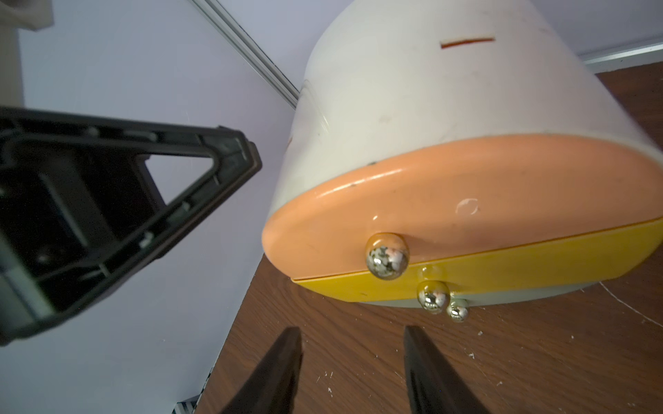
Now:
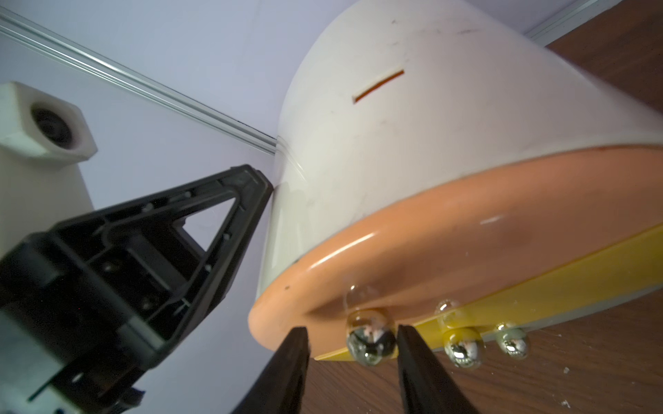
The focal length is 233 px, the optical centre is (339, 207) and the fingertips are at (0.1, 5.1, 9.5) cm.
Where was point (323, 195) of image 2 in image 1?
[403, 115]
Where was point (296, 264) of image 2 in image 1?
[373, 166]
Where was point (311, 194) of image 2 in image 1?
[386, 111]
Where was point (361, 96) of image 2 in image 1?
[448, 45]
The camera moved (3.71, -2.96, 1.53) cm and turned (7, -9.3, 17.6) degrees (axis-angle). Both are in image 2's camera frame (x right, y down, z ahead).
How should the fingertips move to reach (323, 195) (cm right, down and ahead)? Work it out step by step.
In image 1: (403, 115)
Lens distortion: small
Corrected for the turn = (403, 115) rotated by (-7, 9.3, -17.6) degrees = (414, 122)
Shift in x = 414 − 323 = 91 px
Pixels from centre = 414 − 339 = 75 px
Depth = (focal length × move right − pixels from centre × move ahead) ÷ shift = (233 × 3.71 − 75 × 1.53) ÷ 91 = (864.43 − 114.75) ÷ 91 = 749.68 ÷ 91 = 8.2 cm
Right of the camera = (x − centre x) × depth ÷ focal length = (323 − 339) × 8.2 ÷ 233 = -0.6 cm
Down from the camera = (y − centre y) × depth ÷ focal length = (195 − 207) × 8.2 ÷ 233 = -0.4 cm
From the fingertips = (right, down, depth) − fingertips = (-0.6, -0.4, 8.2) − (0.1, 5.1, 9.5) = (-0.7, -5.5, -1.3) cm
Between the fingers? no
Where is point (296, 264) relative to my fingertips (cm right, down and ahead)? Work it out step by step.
In image 1: (373, 166)
Lens distortion: small
Corrected for the turn = (373, 166) rotated by (-7, 9.3, -17.6) degrees = (401, 179)
Shift in x = 401 − 296 = 105 px
Pixels from centre = 401 − 339 = 62 px
Depth = (focal length × move right − pixels from centre × move ahead) ÷ shift = (233 × 3.71 − 62 × 1.53) ÷ 105 = (864.43 − 94.86) ÷ 105 = 769.57 ÷ 105 = 7.3 cm
Right of the camera = (x − centre x) × depth ÷ focal length = (296 − 339) × 7.3 ÷ 233 = -1.3 cm
Down from the camera = (y − centre y) × depth ÷ focal length = (264 − 207) × 7.3 ÷ 233 = 1.8 cm
From the fingertips = (right, down, depth) − fingertips = (-1.3, 1.8, 7.3) − (0.1, 5.1, 9.5) = (-1.4, -3.3, -2.2) cm
Between the fingers? no
